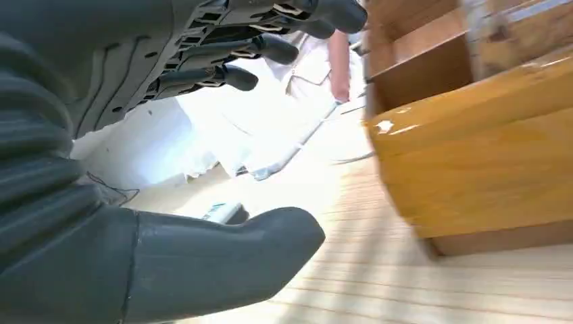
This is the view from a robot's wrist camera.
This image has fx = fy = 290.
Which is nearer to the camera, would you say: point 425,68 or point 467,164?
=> point 467,164
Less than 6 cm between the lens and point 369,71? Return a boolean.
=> false
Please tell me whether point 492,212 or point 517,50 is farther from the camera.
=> point 492,212
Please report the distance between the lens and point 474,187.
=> 10.5 cm
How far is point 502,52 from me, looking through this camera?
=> 8.9 cm
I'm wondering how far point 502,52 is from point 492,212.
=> 5.8 cm
